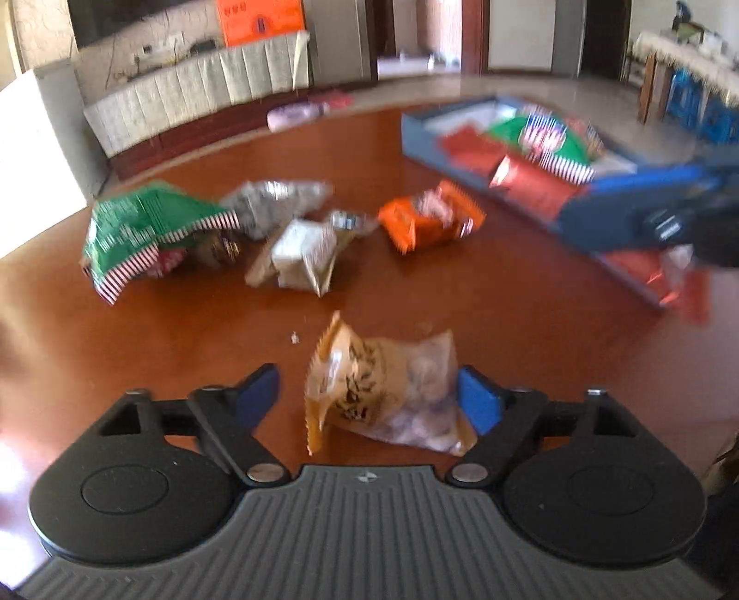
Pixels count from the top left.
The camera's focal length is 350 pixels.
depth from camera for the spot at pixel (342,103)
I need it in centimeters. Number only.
178.4
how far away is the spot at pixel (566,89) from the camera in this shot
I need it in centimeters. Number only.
227.5
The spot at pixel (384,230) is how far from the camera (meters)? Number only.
0.259
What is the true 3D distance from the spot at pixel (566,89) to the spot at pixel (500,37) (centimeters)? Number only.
72.5
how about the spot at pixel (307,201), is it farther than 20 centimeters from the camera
yes
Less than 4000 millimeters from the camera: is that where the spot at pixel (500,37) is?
yes
